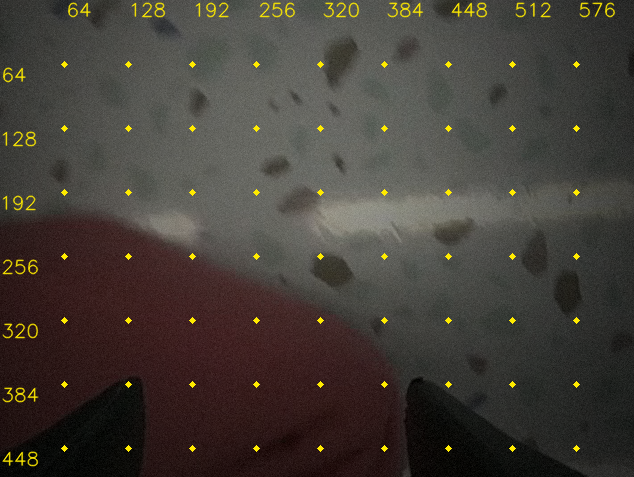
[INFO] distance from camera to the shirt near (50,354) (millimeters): 339
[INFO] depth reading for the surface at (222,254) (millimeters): 358
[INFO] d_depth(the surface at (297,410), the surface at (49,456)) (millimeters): 241
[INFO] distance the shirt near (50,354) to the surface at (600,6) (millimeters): 310
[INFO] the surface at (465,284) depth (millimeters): 344
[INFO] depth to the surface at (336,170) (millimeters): 353
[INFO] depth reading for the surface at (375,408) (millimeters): 337
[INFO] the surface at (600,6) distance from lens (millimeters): 342
